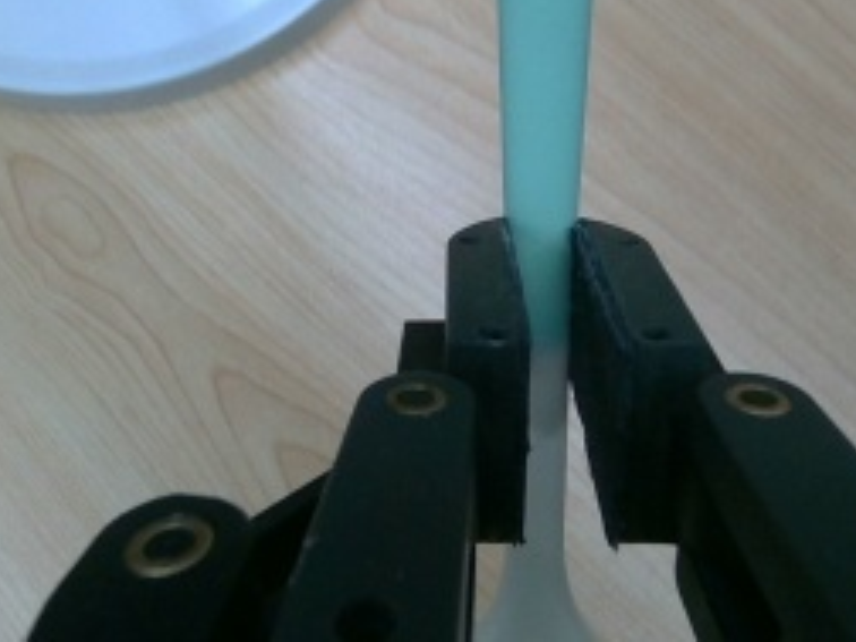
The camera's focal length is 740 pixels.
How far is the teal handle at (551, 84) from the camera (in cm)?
8.8
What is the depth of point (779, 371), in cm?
21.0
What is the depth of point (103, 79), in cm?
22.6
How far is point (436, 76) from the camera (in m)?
0.237
